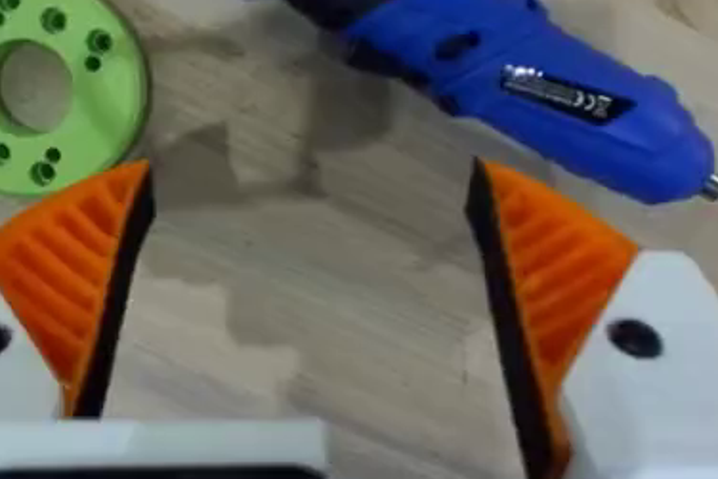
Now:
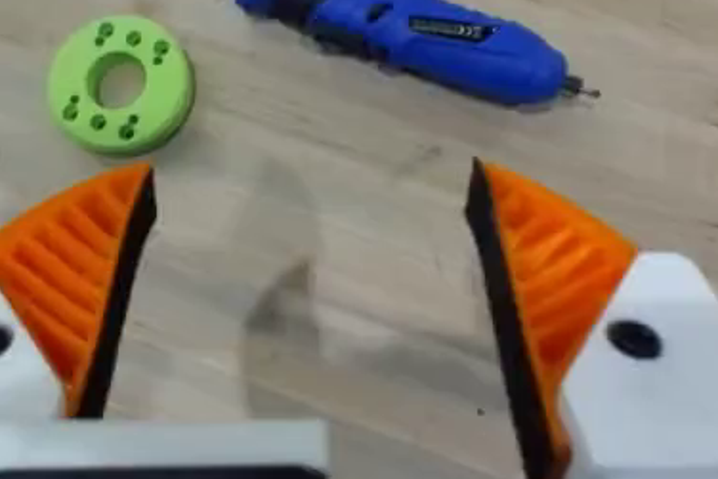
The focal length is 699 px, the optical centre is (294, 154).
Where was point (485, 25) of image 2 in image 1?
[617, 97]
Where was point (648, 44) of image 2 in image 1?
out of view
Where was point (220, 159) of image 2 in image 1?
[181, 208]
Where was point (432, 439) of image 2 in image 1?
out of view
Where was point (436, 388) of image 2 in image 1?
out of view
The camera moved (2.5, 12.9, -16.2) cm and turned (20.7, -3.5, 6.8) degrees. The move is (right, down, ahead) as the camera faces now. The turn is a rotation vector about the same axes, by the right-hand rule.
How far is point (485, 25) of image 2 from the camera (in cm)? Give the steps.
In image 1: (617, 97)
Lens distortion: small
With the camera's turn undone = (617, 97) rotated by (-20.7, 3.5, -6.8) degrees = (686, 313)
Parallax in y = 313 - 25 = 288 px
Pixels from centre = 313 - 154 = 159 px
Depth = (focal length * move down - pixels from centre * move ahead) / parallax = (699 * 12.9 - 159 * (-16.2)) / 288 = (9017.1 - (-2575.8)) / 288 = 11592.9 / 288 = 40.3 cm
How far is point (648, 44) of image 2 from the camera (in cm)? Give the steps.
In image 1: out of view, so can't triangulate
Depth ≈ 44.5 cm
